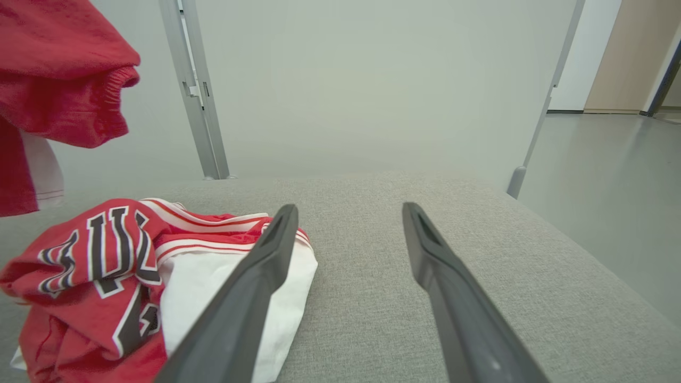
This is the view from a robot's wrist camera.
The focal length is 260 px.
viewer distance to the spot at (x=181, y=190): 42cm.
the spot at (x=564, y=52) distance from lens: 71cm.
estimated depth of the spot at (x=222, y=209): 36cm.
